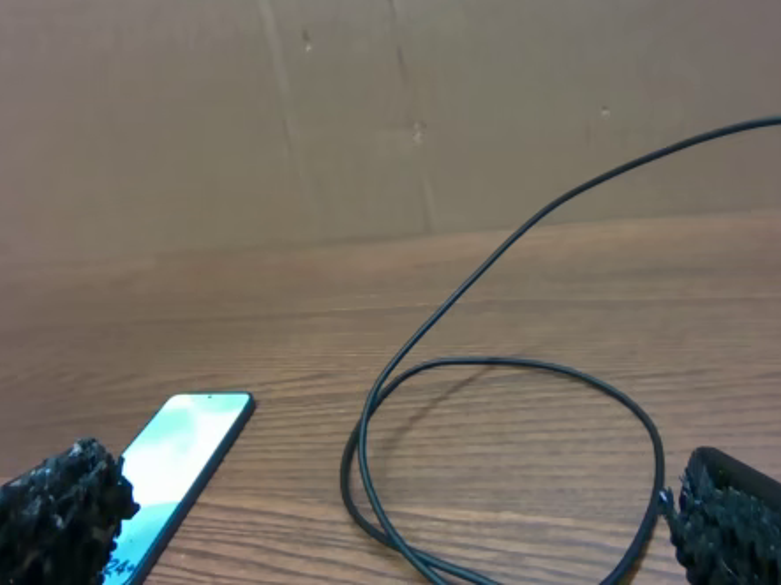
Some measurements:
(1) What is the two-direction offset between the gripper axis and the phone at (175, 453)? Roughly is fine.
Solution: left: 0.16 metres / down: 0.20 metres
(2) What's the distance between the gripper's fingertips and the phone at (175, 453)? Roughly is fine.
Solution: approx 0.34 metres
